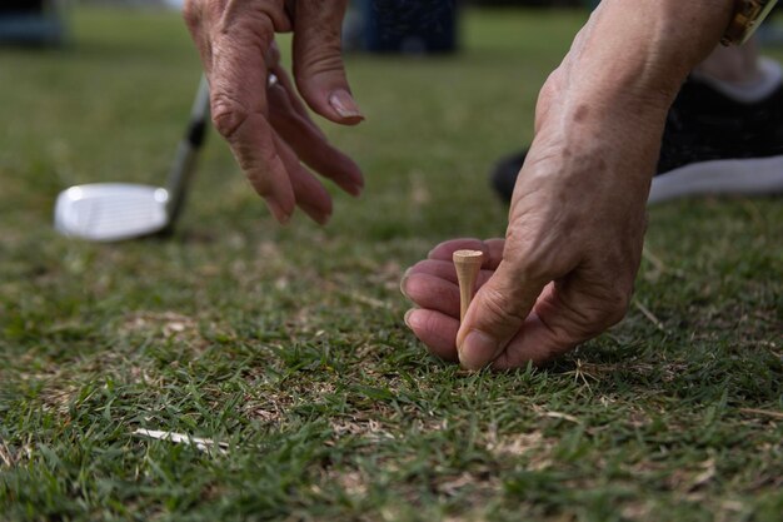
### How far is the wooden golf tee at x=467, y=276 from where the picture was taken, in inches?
24

